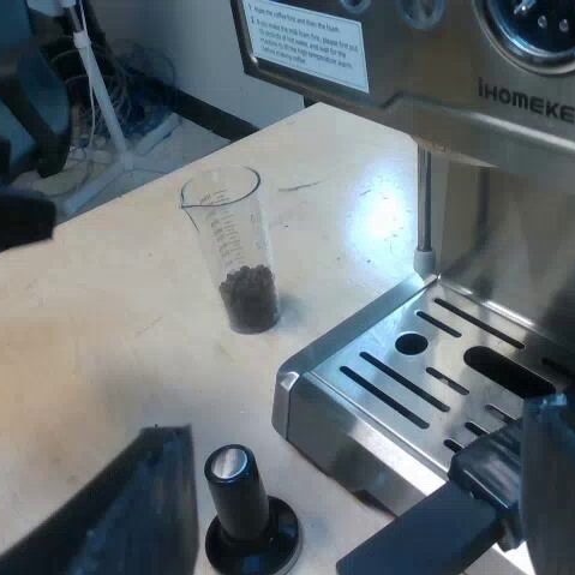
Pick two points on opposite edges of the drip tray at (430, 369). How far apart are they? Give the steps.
True size: about 14.3 cm
Opposite edges: (315, 462), (507, 310)
Size in pixels = sqrt((507 - 315)^2 + (462 - 310)^2) = 245 px
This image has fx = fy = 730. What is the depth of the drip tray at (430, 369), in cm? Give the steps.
Distance = focal length * true size / size in pixels = 730 * 14.3 / 245 = 42.6 cm
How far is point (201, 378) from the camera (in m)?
0.500
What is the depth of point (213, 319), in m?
0.548
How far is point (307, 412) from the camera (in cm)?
40.5
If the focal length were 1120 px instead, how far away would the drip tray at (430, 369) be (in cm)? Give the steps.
Distance = focal length * true size / size in pixels = 1120 * 14.3 / 245 = 65.4 cm
